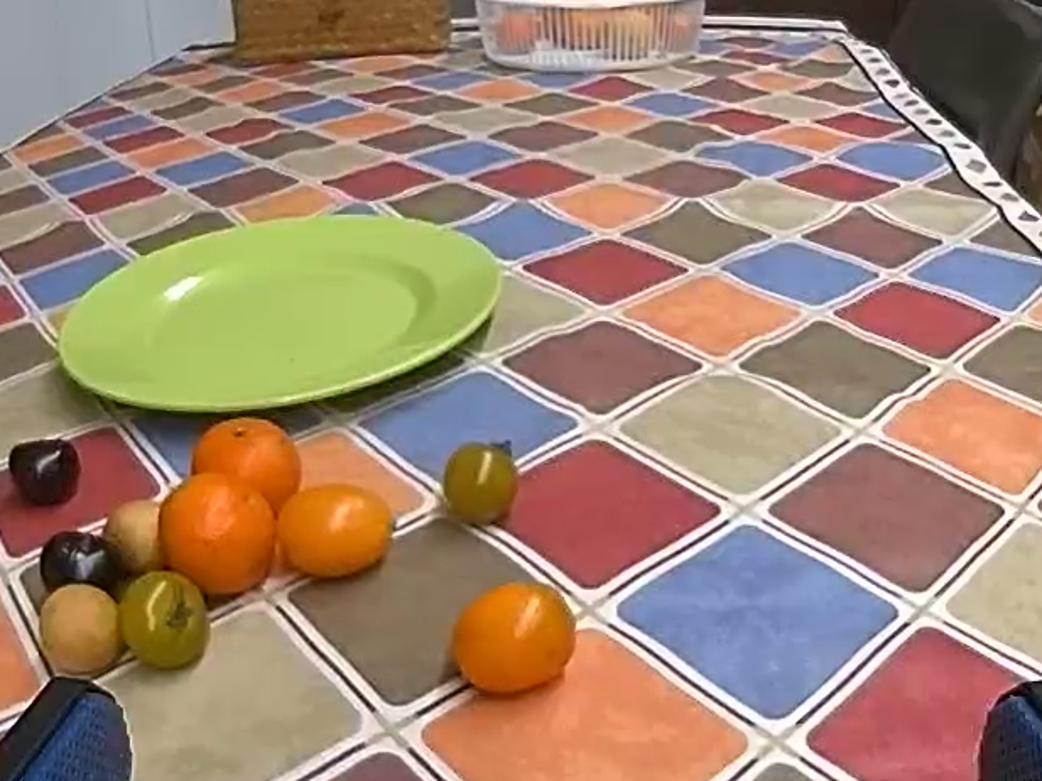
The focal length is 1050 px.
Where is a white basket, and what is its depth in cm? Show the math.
Pixel: (542, 22)
Edge pixels: (478, 21), (701, 21)
Size in the image = 701 − 478 = 223 px
Physical size ≈ 23.0 cm
Depth = focal length × physical size ÷ size in the image = 1050 × 23.0 ÷ 223 = 108.3 cm
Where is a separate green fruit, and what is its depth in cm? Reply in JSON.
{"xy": [168, 617], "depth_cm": 28.8}
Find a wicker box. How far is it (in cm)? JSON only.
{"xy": [328, 7], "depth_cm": 111.9}
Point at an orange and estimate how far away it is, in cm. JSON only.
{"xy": [215, 526], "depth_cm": 31.2}
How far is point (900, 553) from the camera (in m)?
0.34
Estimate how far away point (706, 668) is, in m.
0.29
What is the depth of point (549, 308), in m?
0.52
